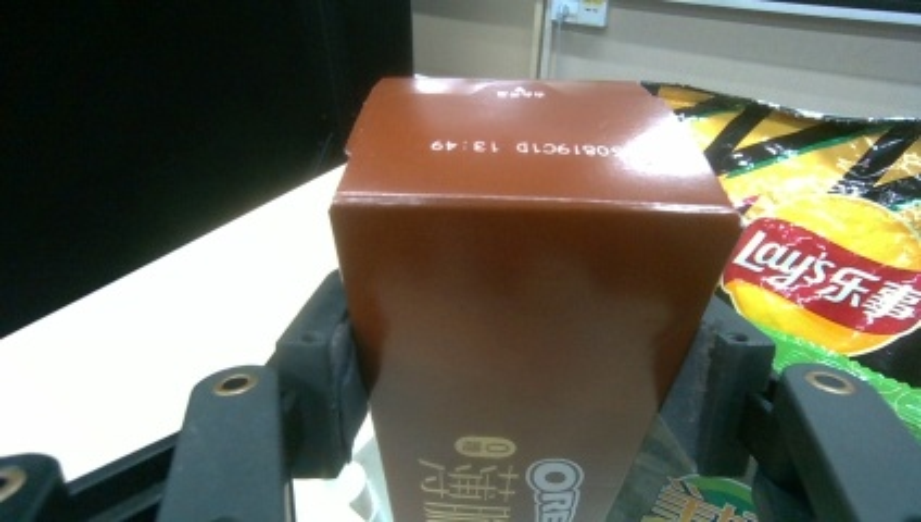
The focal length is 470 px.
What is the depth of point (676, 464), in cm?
17.5
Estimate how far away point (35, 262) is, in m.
0.872
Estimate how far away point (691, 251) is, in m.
0.065
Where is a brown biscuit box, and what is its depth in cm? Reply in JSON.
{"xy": [535, 220], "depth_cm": 6.2}
